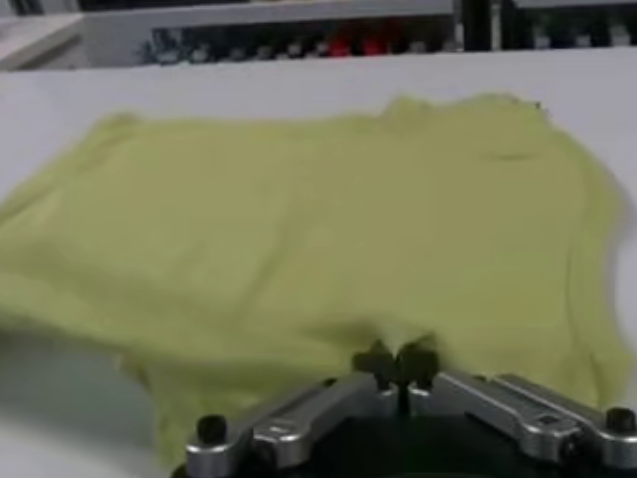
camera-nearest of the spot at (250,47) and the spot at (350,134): The spot at (350,134)
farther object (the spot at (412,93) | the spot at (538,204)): The spot at (412,93)
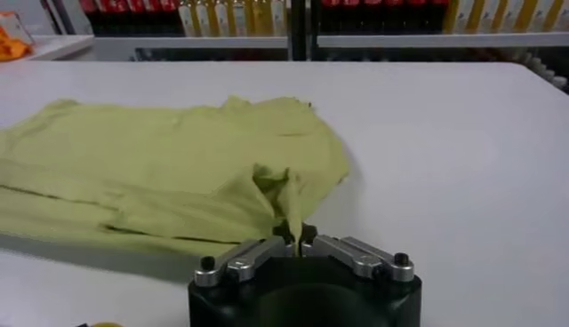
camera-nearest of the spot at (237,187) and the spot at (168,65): The spot at (237,187)
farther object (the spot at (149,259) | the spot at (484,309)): The spot at (149,259)
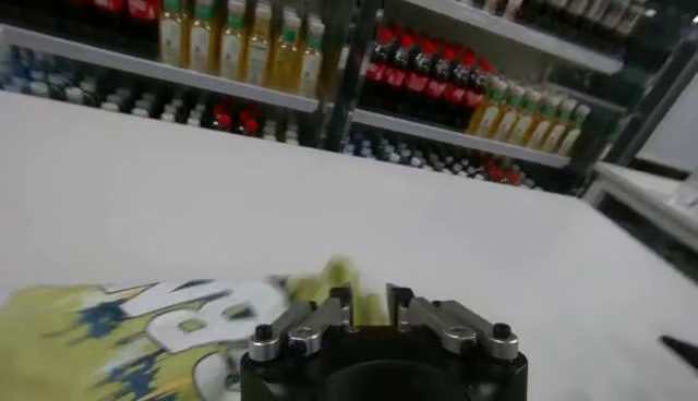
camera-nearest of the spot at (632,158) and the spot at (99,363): The spot at (99,363)
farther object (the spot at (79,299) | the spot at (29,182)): The spot at (29,182)
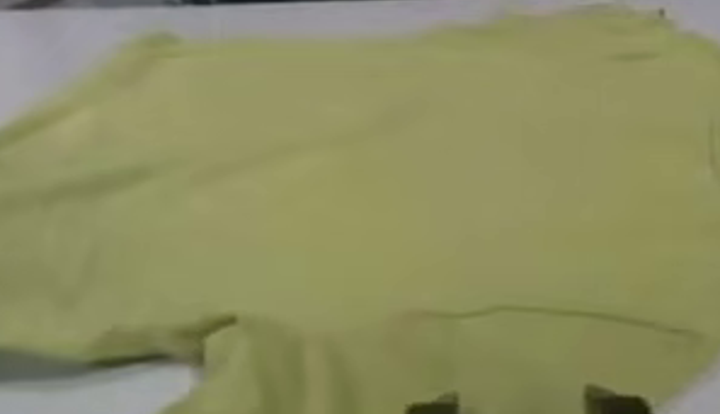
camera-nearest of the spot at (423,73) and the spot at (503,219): The spot at (503,219)
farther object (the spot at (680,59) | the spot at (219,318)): The spot at (680,59)
